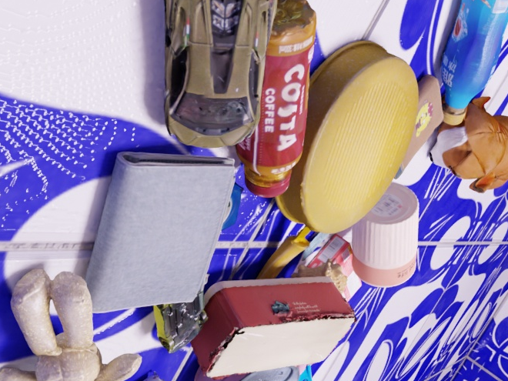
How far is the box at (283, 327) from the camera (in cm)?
73.3
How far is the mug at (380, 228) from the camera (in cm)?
87.7
